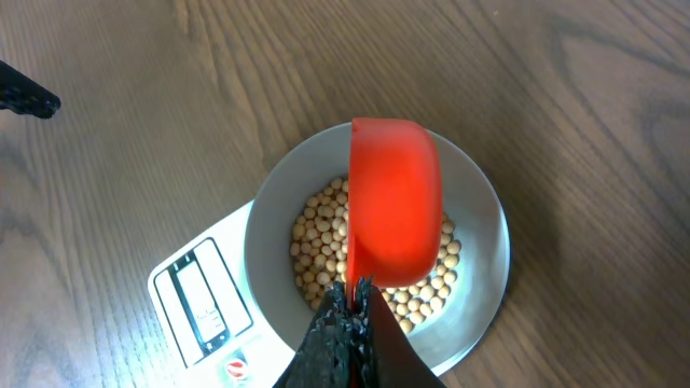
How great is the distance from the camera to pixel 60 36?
0.36 metres

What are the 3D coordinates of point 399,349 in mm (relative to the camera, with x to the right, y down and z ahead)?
(11, 29, 63)

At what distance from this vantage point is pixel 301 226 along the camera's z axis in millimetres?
198

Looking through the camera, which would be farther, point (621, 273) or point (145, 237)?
point (145, 237)

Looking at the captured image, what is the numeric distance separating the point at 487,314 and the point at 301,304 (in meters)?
0.09

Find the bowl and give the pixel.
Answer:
(486,268)

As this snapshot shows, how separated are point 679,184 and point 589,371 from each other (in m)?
0.13

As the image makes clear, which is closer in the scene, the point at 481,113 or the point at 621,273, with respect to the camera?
the point at 621,273

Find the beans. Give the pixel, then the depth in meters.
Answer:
[318,243], 0.195 meters

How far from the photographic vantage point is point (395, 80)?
0.911 ft

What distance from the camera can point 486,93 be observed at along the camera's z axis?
0.26 metres

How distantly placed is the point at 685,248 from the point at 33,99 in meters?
0.34

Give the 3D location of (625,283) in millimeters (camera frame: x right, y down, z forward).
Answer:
(172, 56, 209)

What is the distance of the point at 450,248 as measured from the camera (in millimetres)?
188

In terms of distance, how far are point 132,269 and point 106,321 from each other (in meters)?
0.04

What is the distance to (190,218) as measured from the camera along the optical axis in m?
0.27

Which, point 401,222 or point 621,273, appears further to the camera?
point 621,273

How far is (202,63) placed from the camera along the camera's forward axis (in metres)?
0.32

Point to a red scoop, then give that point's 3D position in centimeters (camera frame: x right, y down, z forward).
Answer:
(394,199), at (1.6, 0.2, 10.8)

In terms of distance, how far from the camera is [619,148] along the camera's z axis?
23.4 centimetres
